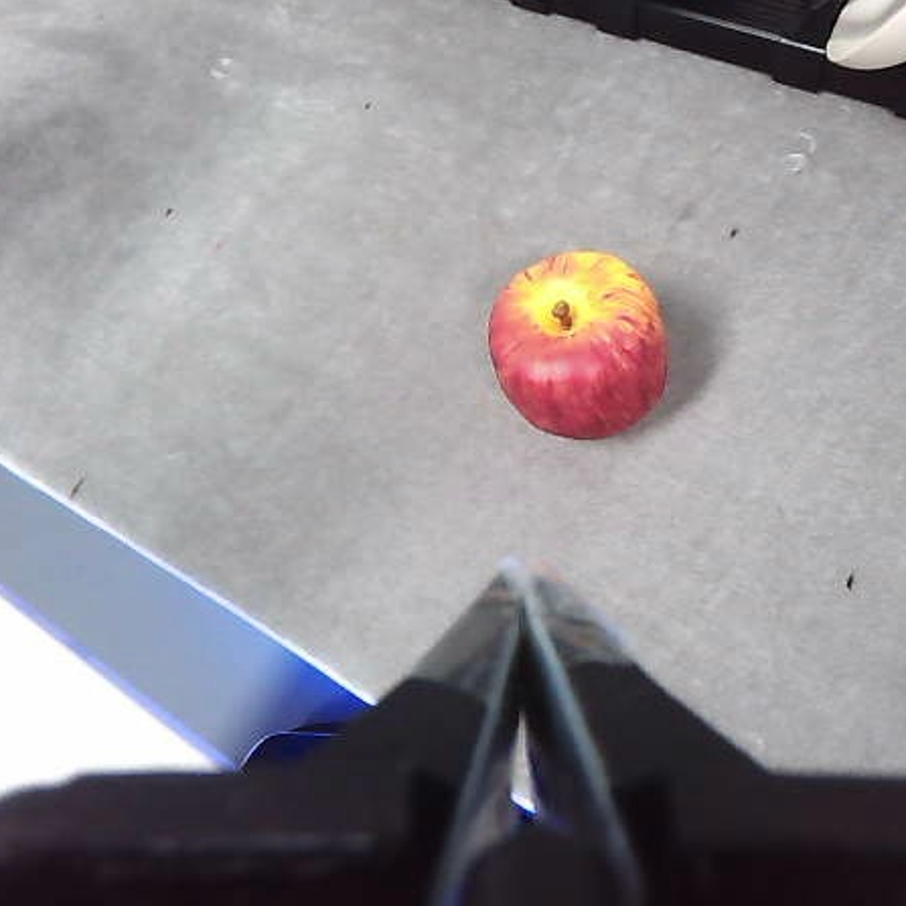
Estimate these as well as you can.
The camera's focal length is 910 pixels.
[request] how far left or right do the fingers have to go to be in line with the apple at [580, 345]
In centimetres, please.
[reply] right: 2 centimetres
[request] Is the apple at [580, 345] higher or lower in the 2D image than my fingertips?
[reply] higher
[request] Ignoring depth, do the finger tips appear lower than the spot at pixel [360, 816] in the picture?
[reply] no
